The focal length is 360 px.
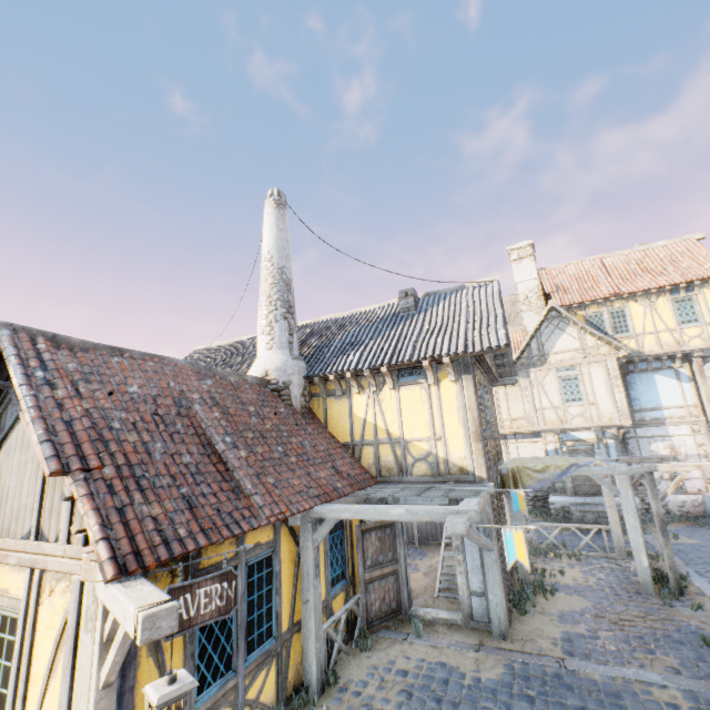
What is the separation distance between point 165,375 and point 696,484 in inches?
803

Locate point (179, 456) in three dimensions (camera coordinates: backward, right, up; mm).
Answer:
(-5172, -2562, -1479)

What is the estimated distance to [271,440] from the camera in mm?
7555

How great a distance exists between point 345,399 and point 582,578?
812 cm

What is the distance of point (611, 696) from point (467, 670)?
2.13 meters

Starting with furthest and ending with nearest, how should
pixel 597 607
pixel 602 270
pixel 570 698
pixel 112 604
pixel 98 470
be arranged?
pixel 602 270
pixel 597 607
pixel 570 698
pixel 98 470
pixel 112 604

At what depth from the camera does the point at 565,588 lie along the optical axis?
361 inches

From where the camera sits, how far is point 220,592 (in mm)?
4109

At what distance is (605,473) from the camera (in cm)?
935

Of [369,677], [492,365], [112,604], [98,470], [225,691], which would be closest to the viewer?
[112,604]

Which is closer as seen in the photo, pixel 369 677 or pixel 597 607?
pixel 369 677

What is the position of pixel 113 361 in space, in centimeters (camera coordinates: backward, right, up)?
(-586, -398, -10)

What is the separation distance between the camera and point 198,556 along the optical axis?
456 centimetres

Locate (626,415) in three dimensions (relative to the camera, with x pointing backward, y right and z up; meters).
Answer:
(-15.50, 11.84, -2.64)

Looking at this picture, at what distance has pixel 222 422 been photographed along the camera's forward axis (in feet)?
21.1

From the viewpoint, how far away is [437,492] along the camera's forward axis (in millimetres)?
7133

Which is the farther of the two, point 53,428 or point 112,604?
point 53,428

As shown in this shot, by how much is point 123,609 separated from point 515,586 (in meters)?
9.96

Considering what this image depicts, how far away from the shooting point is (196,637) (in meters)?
4.37

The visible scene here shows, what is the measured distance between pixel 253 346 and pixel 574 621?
41.1 ft

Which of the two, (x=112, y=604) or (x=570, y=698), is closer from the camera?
(x=112, y=604)

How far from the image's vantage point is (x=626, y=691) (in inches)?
216

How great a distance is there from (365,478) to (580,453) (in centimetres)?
1262
